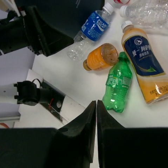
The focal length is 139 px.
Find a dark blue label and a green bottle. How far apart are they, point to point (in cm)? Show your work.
Dark blue label: at (147, 66), depth: about 29.0 cm
Green bottle: at (118, 84), depth: about 33.6 cm
Gap in the image plane: about 6.5 cm
Depth gap = 33.6 - 29.0 = 4.6 cm
Total distance = sqrt(gap in the image plane^2 + depth gap^2) = sqrt(6.5^2 + 4.6^2) = 8.0 cm
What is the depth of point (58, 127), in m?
0.577
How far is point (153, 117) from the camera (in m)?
0.329
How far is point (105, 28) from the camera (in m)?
0.432
